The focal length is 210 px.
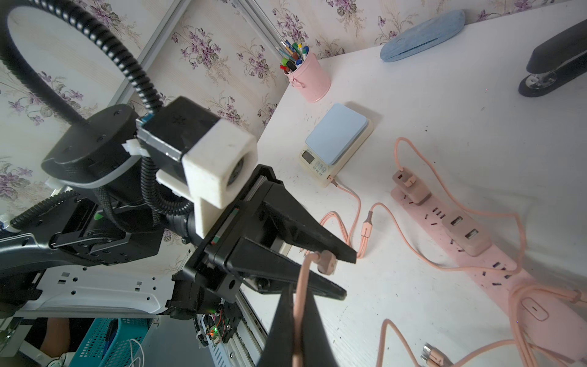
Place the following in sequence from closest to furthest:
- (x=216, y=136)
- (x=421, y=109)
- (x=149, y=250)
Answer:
(x=216, y=136) → (x=149, y=250) → (x=421, y=109)

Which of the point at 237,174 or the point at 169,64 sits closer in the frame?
the point at 237,174

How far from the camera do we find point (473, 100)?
348 mm

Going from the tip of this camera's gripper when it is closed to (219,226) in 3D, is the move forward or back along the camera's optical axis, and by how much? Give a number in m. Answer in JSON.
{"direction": "forward", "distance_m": 0.060}

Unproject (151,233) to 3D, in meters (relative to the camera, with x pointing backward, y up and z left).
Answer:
(-0.210, -0.049, 0.147)

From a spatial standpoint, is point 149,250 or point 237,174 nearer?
point 237,174

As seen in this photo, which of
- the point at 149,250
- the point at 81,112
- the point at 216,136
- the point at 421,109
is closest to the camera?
the point at 216,136

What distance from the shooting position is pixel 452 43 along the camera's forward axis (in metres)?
0.42

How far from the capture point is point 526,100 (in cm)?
30.2

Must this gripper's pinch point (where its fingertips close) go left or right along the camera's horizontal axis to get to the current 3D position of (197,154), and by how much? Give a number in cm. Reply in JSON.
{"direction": "left", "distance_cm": 4.2}

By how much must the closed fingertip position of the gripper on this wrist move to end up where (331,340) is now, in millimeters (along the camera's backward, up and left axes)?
(-244, -193, -58)

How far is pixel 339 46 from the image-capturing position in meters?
0.66

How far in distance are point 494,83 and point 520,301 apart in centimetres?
30.9

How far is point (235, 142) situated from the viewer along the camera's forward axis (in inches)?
3.75

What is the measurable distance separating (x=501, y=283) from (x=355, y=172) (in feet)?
0.88

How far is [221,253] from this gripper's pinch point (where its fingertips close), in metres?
0.07

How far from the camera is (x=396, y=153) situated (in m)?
0.38

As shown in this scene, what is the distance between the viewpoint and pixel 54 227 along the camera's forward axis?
0.663 feet

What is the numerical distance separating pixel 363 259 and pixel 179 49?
0.74 m

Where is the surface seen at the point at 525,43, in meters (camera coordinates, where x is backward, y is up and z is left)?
(-0.332, 0.210, -0.373)

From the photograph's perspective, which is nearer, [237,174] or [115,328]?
[237,174]

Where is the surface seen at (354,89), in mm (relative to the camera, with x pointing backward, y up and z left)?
(-548, 230, -157)

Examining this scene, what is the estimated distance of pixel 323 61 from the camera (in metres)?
0.71

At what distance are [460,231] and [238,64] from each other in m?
0.78

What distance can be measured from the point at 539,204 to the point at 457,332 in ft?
0.58

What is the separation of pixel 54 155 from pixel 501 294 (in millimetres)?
420

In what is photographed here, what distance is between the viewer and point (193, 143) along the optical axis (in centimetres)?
8.9
